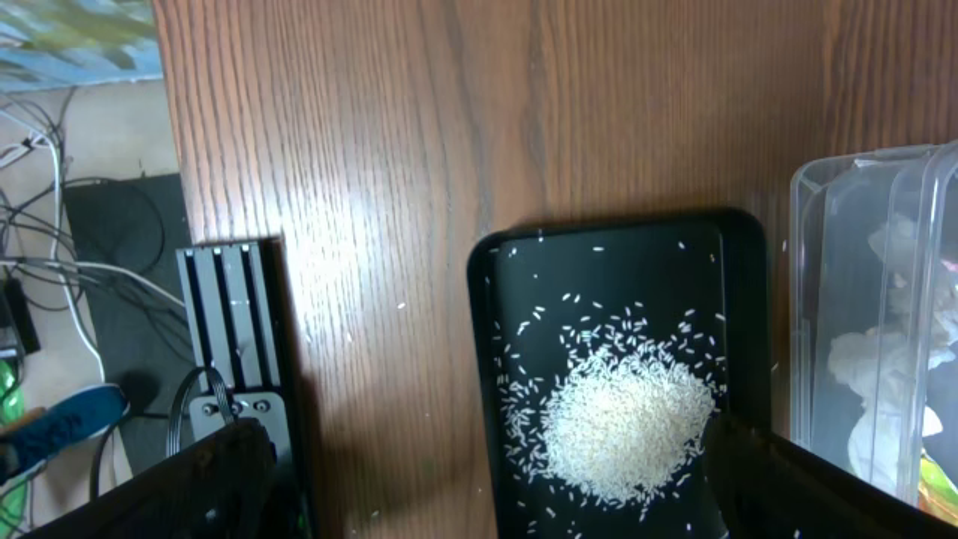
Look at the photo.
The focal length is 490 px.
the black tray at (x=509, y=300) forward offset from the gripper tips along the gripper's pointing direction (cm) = 23.3
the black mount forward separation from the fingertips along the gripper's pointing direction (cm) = 21.4
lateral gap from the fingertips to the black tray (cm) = right by 2.0
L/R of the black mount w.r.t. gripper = left
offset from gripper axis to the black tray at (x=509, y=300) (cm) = right by 2.0, down by 10.1
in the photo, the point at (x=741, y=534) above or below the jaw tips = below
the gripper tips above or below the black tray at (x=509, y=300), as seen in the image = below
